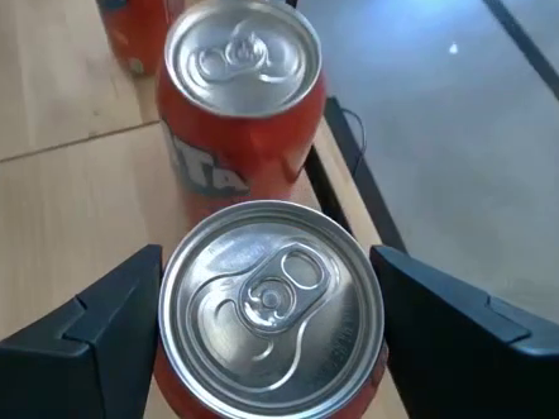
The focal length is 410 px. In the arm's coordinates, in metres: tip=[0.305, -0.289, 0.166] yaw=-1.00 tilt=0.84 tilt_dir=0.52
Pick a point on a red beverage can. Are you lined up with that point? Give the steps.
Red beverage can: pixel (267, 305)
Where the gripper would land if lowered straight down: (277, 261)
Gap right in the picture ≈ -0.004 m
Gap up in the picture ≈ -0.013 m
Picture right, in the arm's axes = (cos(yaw), sin(yaw)) = (cos(-1.00), sin(-1.00)) = (0.540, -0.841)
Picture up, in the arm's axes = (-sin(yaw), cos(yaw)) = (0.841, 0.540)
Move = gap right * picture right + gap up * picture up = -0.004 * (0.540, -0.841) + (-0.013) * (0.841, 0.540) = (-0.013, -0.004) m
New position = tip + move = (0.305, -0.289) + (-0.013, -0.004) = (0.292, -0.293) m
Distance to move = sqrt((-0.013)^2 + (-0.004)^2) = 0.014 m
Lined up (within 0.02 m)? 0.014 < 0.02, so yes
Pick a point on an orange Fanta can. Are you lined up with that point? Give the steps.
Orange Fanta can: pixel (242, 90)
Where the gripper would land if lowered straight down: (277, 261)
Gap right in the picture ≈ -0.009 m
Gap up in the picture ≈ 0.060 m
Picture right, in the arm's axes = (cos(yaw), sin(yaw)) = (cos(-1.00), sin(-1.00)) = (0.540, -0.841)
Picture up, in the arm's axes = (-sin(yaw), cos(yaw)) = (0.841, 0.540)
Move = gap right * picture right + gap up * picture up = -0.009 * (0.540, -0.841) + 0.060 * (0.841, 0.540) = (0.046, 0.040) m
New position = tip + move = (0.305, -0.289) + (0.046, 0.040) = (0.351, -0.249) m
Distance to move = sqrt(0.046^2 + 0.040^2) = 0.061 m
Lined up (within 0.02 m)? 0.061 >= 0.02, so no
